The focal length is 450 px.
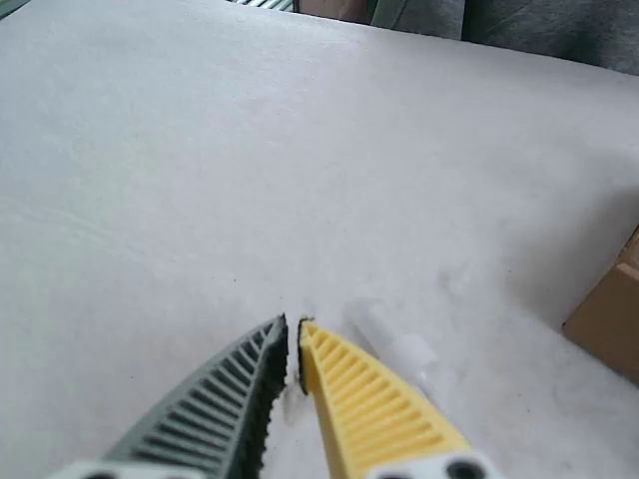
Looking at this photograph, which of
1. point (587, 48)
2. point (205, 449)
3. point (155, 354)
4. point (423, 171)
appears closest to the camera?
point (205, 449)

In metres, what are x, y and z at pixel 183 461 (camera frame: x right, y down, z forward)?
(-0.021, 0.038, 0.077)

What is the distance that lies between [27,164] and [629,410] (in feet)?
1.02

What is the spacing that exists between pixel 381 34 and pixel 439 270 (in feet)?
0.75

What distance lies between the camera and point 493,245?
23.0 centimetres

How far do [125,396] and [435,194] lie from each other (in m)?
0.18

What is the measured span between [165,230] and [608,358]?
0.678 feet

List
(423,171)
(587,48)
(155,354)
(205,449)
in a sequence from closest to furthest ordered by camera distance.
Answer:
(205,449), (155,354), (423,171), (587,48)

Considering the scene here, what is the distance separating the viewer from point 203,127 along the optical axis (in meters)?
0.28

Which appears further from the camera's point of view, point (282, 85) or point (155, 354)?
point (282, 85)

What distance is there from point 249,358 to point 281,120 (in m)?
0.20

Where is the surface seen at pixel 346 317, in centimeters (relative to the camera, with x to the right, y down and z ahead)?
(1.6, 3.6, 20.2)

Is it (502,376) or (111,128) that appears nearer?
(502,376)

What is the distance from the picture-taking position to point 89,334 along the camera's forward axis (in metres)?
0.19

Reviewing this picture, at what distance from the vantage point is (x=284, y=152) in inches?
10.47

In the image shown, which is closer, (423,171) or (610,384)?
(610,384)

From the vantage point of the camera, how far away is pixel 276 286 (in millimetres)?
209

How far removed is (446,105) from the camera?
302mm

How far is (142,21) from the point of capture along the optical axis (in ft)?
1.15

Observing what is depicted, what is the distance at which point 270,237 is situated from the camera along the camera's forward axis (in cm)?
22.7

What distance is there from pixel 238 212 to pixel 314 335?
12.0 cm

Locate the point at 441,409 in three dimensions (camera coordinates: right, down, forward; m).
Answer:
(0.052, 0.068, 0.179)

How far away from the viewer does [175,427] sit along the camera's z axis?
0.276ft
